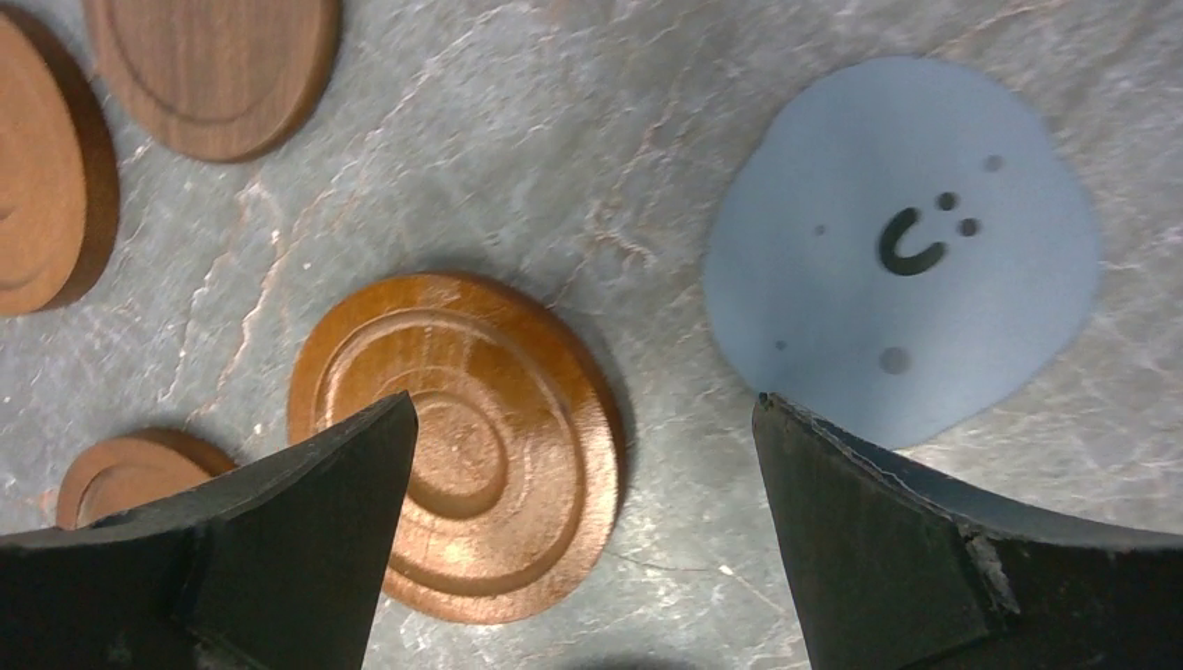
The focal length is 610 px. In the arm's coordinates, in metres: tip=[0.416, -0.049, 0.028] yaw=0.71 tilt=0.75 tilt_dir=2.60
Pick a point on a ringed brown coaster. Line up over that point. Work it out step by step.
Ringed brown coaster: at (437, 335)
Where the gripper would land: (594, 393)
Offset right in the picture ≈ -0.045 m
Offset up in the picture ≈ 0.014 m
Picture right, in the arm's axes = (cos(yaw), sin(yaw)) = (cos(0.71), sin(0.71)) = (0.758, 0.652)
Picture up, in the arm's axes = (-sin(yaw), cos(yaw)) = (-0.652, 0.758)
Move = offset right × picture right + offset up × picture up = -0.045 × (0.758, 0.652) + 0.014 × (-0.652, 0.758) = (-0.043, -0.019) m
New position = tip + move = (0.416, -0.049) + (-0.043, -0.019) = (0.373, -0.068) m
Length of the move = √((-0.043)² + (-0.019)²) = 0.047 m
Already lined up (within 0.02 m)? 0.047 ≥ 0.02, so no
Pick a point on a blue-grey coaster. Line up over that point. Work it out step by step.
Blue-grey coaster: at (901, 272)
Where the gripper would land: (594, 393)
Offset right in the picture ≈ 0.073 m
Offset up in the picture ≈ 0.033 m
Picture right, in the arm's axes = (cos(yaw), sin(yaw)) = (cos(0.71), sin(0.71)) = (0.758, 0.652)
Picture up, in the arm's axes = (-sin(yaw), cos(yaw)) = (-0.652, 0.758)
Move = offset right × picture right + offset up × picture up = 0.073 × (0.758, 0.652) + 0.033 × (-0.652, 0.758) = (0.034, 0.073) m
New position = tip + move = (0.416, -0.049) + (0.034, 0.073) = (0.450, 0.024) m
Length of the move = √(0.034² + 0.073²) = 0.081 m
Already lined up (within 0.02 m)? 0.081 ≥ 0.02, so no
